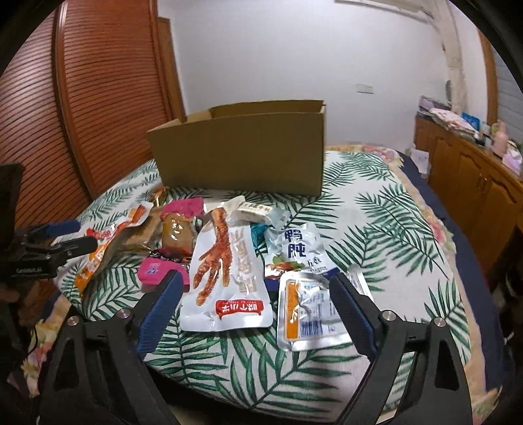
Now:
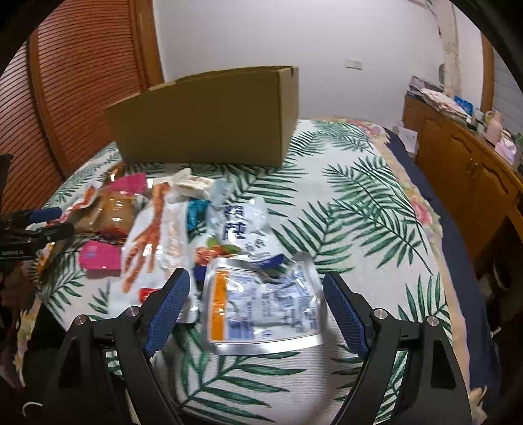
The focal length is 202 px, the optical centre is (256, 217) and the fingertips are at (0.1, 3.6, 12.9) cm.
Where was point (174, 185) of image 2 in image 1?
[234, 210]
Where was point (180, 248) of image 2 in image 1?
[249, 265]
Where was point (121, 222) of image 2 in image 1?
[184, 241]
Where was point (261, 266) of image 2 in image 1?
[323, 277]
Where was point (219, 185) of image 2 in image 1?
[278, 212]
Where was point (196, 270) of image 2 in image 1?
[266, 283]
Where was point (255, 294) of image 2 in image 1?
[323, 297]
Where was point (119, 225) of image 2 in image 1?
[181, 245]
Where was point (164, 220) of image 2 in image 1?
[231, 241]
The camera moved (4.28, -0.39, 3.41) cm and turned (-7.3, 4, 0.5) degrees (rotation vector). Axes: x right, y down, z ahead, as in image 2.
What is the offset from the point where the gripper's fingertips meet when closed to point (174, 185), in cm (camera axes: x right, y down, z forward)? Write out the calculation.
Match in image 1: (234, 210)
Lens distortion: too large to triangulate
Depth by eye ≈ 19.6 cm
Right of the camera ≈ -8.5 cm
Down from the camera ≈ -3.3 cm
From the fingertips = (right, down, depth) − fingertips = (-8.5, -3.3, 19.6) − (0.1, 3.6, 12.9) = (-8.6, -6.9, 6.7) cm
Between the fingers? no
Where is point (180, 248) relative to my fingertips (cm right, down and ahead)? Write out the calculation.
Match in image 1: (249, 265)
Lens distortion: too large to triangulate
Depth by eye ≈ 14.9 cm
Right of the camera ≈ -5.9 cm
Down from the camera ≈ 2.5 cm
From the fingertips = (right, down, depth) − fingertips = (-5.9, 2.5, 14.9) − (0.1, 3.6, 12.9) = (-6.0, -1.1, 2.0) cm
Between the fingers? no
